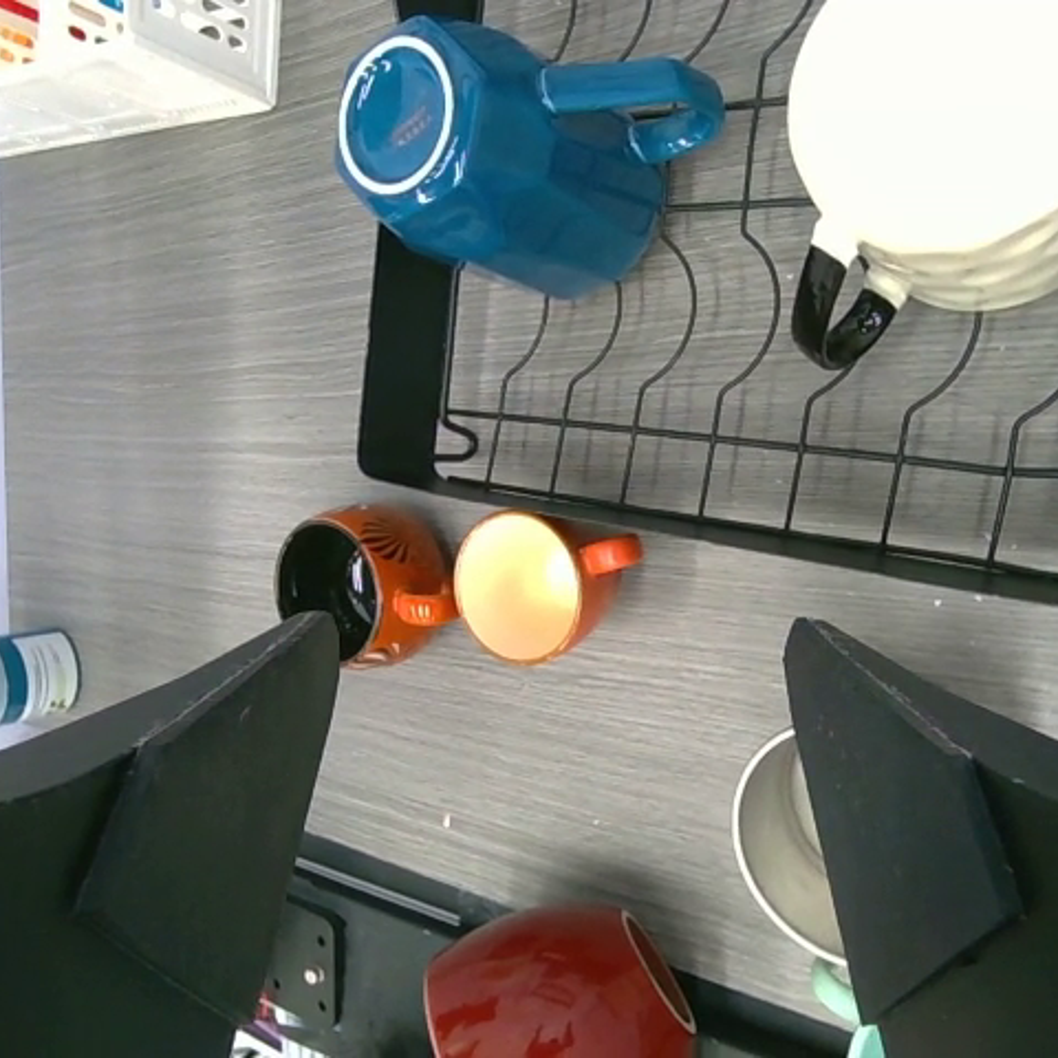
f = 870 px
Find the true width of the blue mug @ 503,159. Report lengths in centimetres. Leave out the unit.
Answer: 7.1
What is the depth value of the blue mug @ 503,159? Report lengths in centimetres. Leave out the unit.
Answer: 26.8
